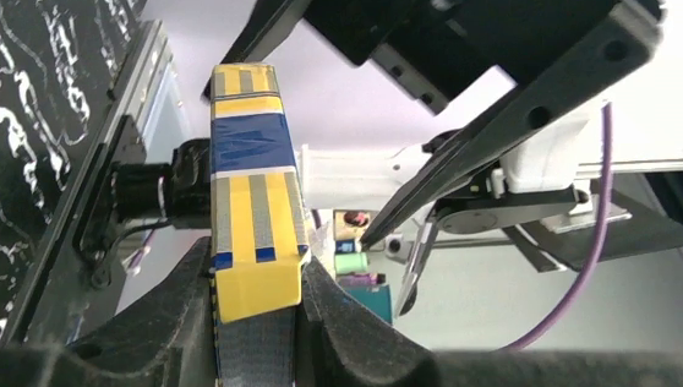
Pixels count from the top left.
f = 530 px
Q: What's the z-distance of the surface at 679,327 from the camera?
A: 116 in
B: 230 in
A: A
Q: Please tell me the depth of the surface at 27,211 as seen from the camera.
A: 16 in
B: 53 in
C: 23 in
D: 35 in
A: A
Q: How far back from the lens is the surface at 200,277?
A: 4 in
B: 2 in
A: A
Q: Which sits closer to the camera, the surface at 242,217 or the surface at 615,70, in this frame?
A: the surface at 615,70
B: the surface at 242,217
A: B
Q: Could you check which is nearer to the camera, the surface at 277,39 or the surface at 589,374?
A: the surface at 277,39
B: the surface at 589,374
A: B
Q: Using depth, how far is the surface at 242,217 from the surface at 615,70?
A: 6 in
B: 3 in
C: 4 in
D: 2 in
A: A
